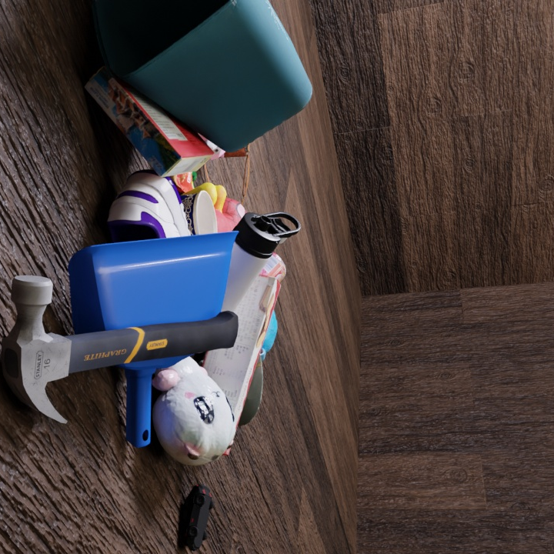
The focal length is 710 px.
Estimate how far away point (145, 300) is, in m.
0.792
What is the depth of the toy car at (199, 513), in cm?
102.2
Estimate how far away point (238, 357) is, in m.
1.036
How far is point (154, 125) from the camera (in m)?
0.871
